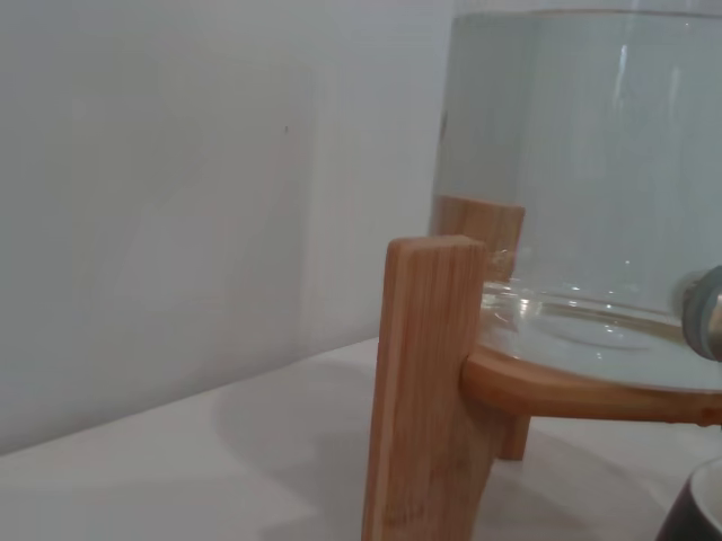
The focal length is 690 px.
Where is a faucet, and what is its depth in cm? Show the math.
Location: (705, 315)
Opposite edges: (701, 276), (701, 356)
Size in pixels = 356 - 276 = 80 px
Actual size ≈ 2.5 cm
Distance = focal length × actual size / size in pixels = 690 × 2.5 / 80 = 21.6 cm
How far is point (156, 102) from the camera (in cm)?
36.4
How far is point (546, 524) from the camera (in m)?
0.328
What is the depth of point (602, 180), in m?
0.221
